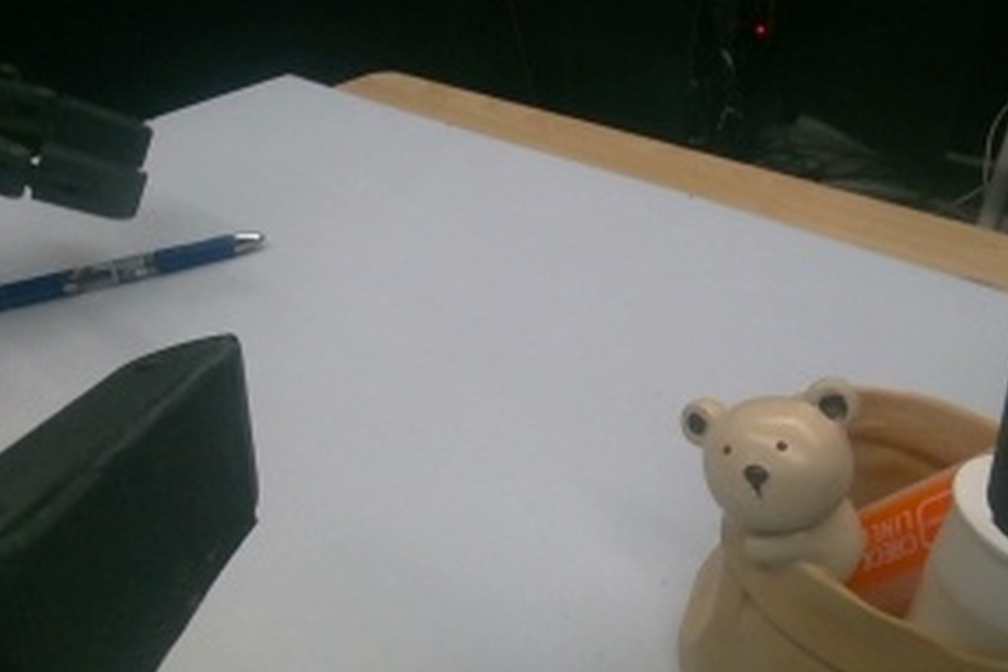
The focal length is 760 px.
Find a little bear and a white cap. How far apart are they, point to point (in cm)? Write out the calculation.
Little bear: at (775, 442), depth ≈ 13.9 cm
White cap: at (992, 603), depth ≈ 12.7 cm
Gap in the image plane ≈ 4.2 cm
Depth gap = 13.9 - 12.7 = 1.2 cm
Total distance = √(gap in the image plane² + depth gap²) = √(4.2² + 1.2²) = 4.4 cm
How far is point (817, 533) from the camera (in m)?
0.144
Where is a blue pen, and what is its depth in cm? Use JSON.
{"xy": [183, 257], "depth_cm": 39.4}
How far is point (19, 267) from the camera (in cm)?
40.1
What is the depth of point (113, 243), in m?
0.419
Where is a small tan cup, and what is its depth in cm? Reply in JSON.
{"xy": [799, 659], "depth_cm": 15.2}
